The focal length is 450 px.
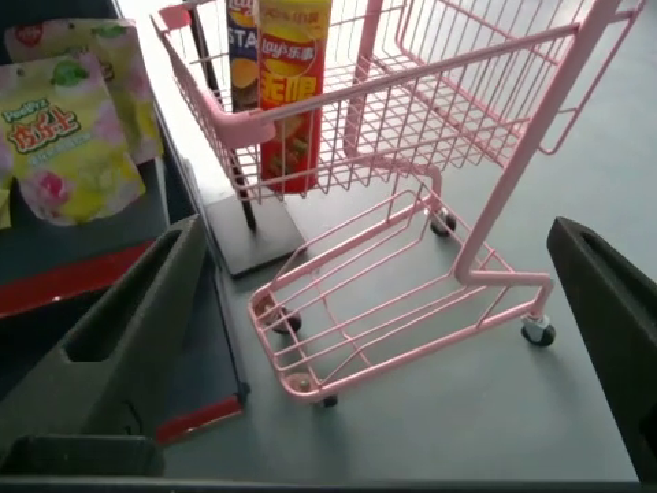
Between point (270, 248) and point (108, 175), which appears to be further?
point (270, 248)

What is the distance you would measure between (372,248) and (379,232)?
0.09 metres

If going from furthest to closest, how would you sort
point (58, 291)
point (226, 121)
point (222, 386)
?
1. point (222, 386)
2. point (58, 291)
3. point (226, 121)

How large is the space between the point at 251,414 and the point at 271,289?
0.948ft

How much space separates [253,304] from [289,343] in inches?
5.46

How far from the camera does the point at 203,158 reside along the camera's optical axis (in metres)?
1.54

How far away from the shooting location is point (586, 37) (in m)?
0.46

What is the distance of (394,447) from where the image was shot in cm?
98.4

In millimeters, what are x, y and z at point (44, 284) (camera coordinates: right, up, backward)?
(-365, -49, -581)

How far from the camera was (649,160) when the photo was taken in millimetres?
1582

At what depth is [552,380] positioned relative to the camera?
42.14 inches

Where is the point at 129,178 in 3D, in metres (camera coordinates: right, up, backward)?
(-0.279, 0.094, -0.633)

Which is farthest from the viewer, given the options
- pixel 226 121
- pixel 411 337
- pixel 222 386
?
pixel 411 337

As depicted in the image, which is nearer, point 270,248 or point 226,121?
point 226,121

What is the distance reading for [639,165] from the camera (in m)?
1.57

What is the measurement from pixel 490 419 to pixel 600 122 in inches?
51.75

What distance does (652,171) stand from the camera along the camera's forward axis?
154.8 centimetres

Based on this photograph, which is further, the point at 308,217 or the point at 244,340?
the point at 308,217

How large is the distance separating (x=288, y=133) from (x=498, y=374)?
0.89 m

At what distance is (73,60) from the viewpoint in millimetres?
539

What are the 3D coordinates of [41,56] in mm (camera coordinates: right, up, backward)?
(-389, 257, -614)

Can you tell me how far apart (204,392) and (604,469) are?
0.86 meters

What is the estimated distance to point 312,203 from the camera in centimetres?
150.8
